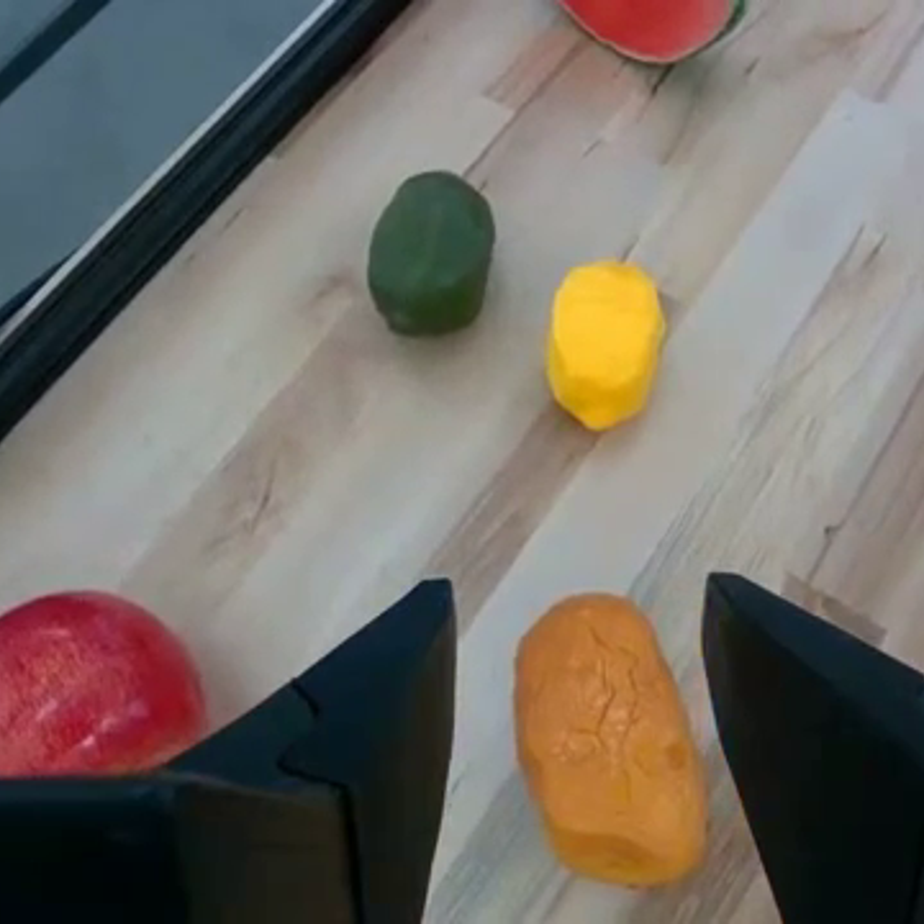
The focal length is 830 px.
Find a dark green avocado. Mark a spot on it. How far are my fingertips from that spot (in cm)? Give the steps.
Where the fingertips would meet: at (577, 616), depth ≈ 11.0 cm
Dark green avocado: at (432, 250), depth ≈ 34.1 cm
Forward = object depth − fingertip depth = 34.1 − 11.0 = 23.1 cm
Right of the fingertips ≈ -3.8 cm
Down from the fingertips ≈ -11.0 cm
Total distance = √(forward² + right² + down²) = √(23.1² + (-3.8)² + (-11.0)²) = 25.9 cm
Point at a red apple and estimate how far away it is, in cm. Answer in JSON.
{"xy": [70, 691], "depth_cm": 25.8}
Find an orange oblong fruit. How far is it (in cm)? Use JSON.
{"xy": [609, 740], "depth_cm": 25.4}
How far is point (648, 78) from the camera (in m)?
0.42
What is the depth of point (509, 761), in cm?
30.4
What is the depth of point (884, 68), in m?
0.41
